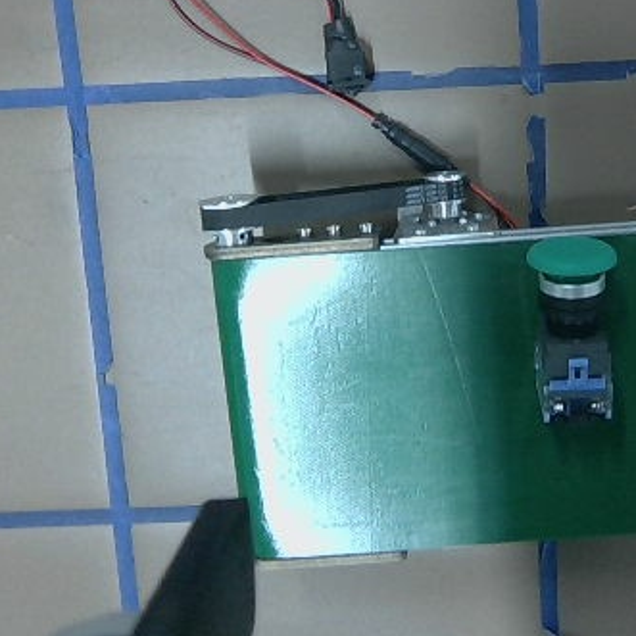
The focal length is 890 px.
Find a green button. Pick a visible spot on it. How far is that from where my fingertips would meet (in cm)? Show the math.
Where the fingertips would meet: at (516, 513), depth ≈ 16.0 cm
Green button: at (563, 258), depth ≈ 39.7 cm
Ahead = object depth - fingertip depth = 39.7 - 16.0 = 23.7 cm
Right of the fingertips ≈ 4.0 cm
Down from the fingertips ≈ -2.9 cm
Total distance = √(ahead² + right² + down²) = √(23.7² + 4.0² + (-2.9)²) = 24.2 cm
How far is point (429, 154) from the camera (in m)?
0.47
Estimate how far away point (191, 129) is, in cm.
47.1
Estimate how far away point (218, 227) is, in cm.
40.7
